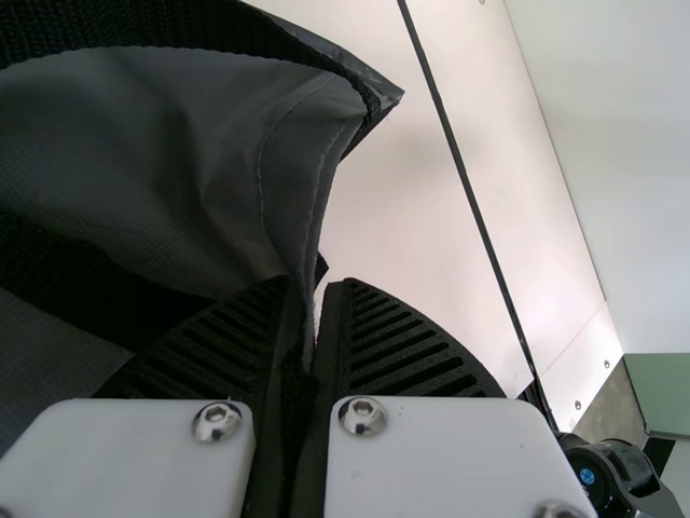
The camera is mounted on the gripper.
Q1. From where this photo was taken, how far away is the surface at (x=653, y=331) in cm?
A1. 74.0

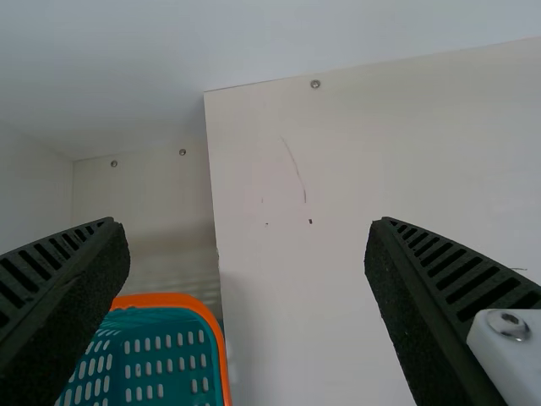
Q2. From where this photo was taken, how far away is the surface at (x=491, y=213) in cm?
A2. 42.0

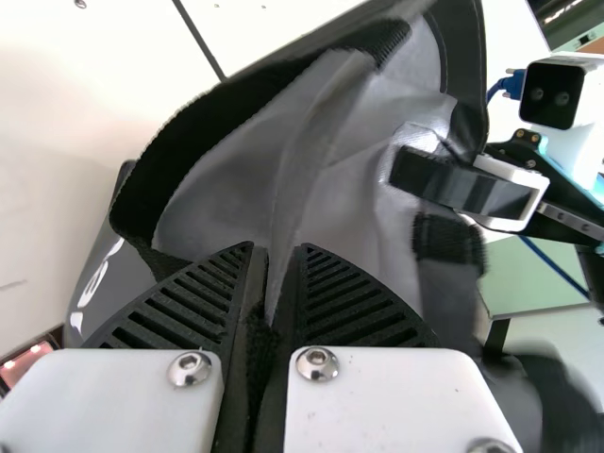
Q3. From where this photo was taken, how far away is the surface at (x=61, y=234) in cm?
A3. 39.9

